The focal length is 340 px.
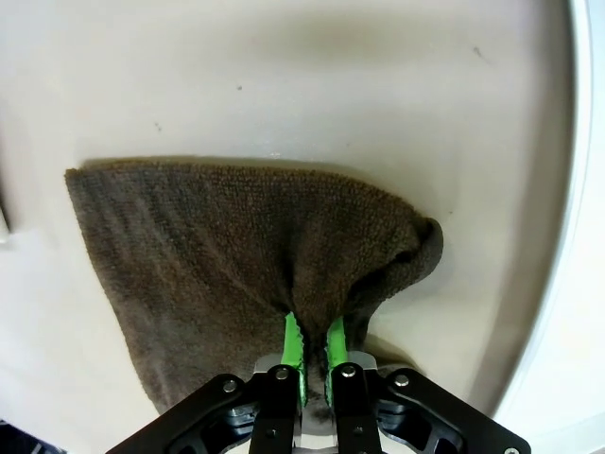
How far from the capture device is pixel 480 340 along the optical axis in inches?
6.08

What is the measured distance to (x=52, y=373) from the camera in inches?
8.66

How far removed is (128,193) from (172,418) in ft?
0.303

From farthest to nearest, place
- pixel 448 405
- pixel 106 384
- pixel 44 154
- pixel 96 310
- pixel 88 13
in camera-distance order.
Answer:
pixel 106 384 > pixel 96 310 > pixel 44 154 > pixel 88 13 > pixel 448 405

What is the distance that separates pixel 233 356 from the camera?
0.156m

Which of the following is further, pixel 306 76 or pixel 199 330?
pixel 199 330

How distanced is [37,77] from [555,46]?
22.8cm

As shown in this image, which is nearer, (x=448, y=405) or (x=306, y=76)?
(x=448, y=405)

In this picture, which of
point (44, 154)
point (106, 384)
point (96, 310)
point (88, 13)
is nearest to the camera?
point (88, 13)

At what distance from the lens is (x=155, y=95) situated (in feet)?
0.393

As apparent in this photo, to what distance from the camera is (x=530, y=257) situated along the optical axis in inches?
5.19

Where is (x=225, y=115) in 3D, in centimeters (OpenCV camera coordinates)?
(-2.9, -4.4, 12.1)

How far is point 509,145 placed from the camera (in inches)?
4.47

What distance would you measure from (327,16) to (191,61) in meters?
0.053

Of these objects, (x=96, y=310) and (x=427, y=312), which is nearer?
(x=427, y=312)

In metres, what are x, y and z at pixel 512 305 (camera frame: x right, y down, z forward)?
(0.103, 0.035, 0.144)

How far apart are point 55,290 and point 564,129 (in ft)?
0.921

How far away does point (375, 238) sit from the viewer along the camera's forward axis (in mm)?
120

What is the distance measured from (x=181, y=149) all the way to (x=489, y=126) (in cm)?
11.9

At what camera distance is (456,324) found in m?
0.152

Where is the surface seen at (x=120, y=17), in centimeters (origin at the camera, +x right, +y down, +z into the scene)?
(-7.3, -8.8, 10.6)

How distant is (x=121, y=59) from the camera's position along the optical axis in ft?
0.372

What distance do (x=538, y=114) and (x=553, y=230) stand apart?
5.3cm
